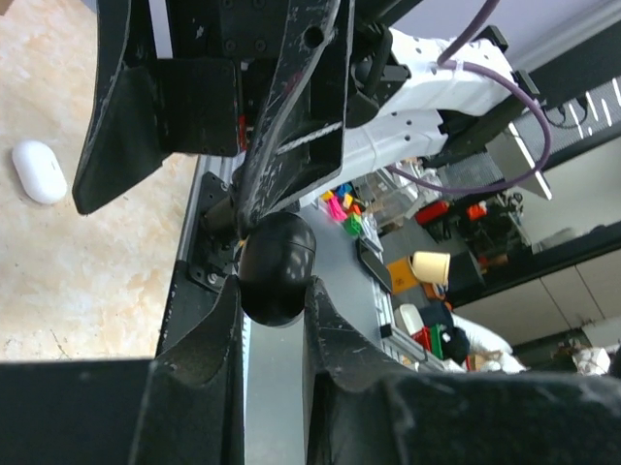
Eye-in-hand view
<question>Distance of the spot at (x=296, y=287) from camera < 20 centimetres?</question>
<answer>yes</answer>
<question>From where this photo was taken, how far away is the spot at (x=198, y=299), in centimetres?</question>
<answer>roughly 50.9 centimetres</answer>
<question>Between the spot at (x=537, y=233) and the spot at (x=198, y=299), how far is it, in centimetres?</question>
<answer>roughly 548.1 centimetres</answer>
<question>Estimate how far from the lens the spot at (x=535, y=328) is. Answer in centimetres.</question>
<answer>roughly 460.6 centimetres</answer>
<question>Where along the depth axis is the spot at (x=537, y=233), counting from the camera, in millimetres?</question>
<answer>roughly 5202 millimetres</answer>
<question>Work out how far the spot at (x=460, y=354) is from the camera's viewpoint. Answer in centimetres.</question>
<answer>roughly 302.6 centimetres</answer>
